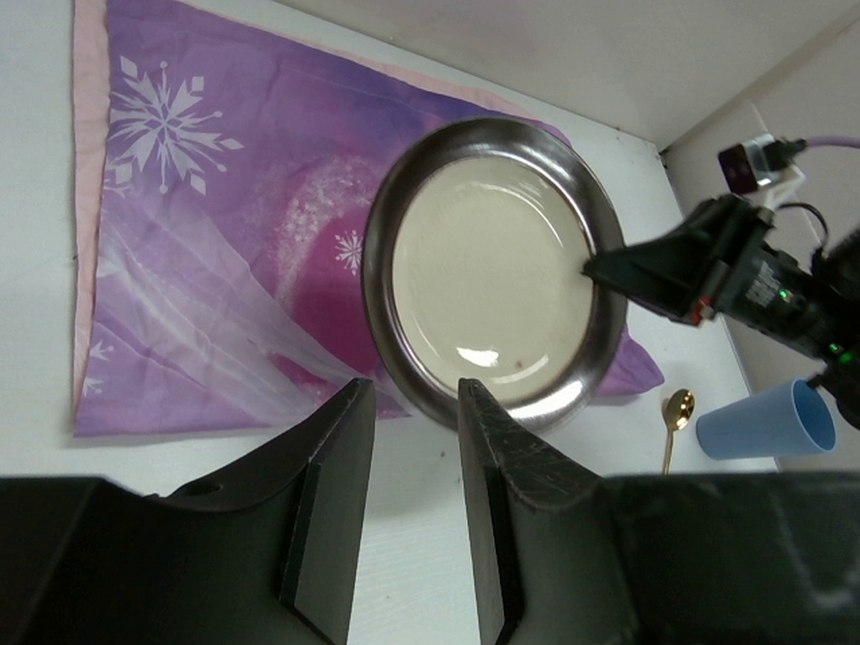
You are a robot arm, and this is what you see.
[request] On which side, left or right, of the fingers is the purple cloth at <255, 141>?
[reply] For the purple cloth at <255, 141>, it's left.
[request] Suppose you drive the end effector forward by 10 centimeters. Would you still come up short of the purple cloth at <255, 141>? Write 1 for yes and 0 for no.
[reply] 1
